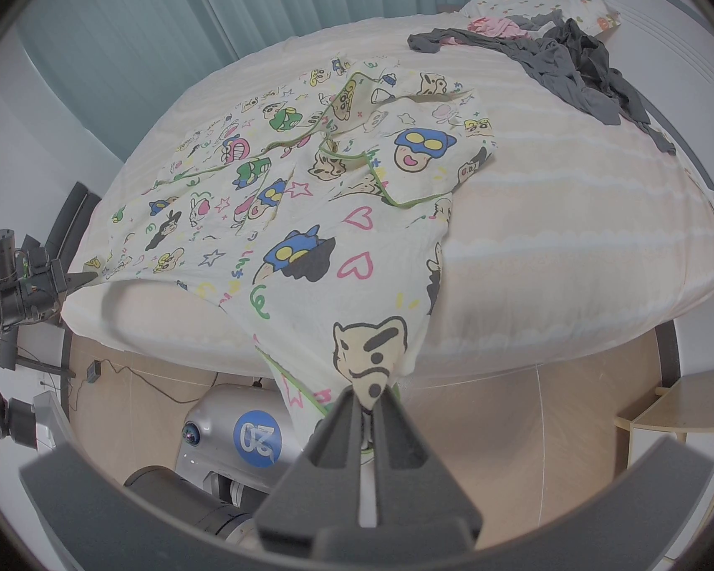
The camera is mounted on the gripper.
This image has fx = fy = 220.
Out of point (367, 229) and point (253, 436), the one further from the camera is point (253, 436).
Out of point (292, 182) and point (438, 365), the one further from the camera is point (292, 182).
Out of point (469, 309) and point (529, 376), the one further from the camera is point (529, 376).
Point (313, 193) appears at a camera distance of 0.175 m.
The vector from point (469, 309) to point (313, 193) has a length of 0.157 m.
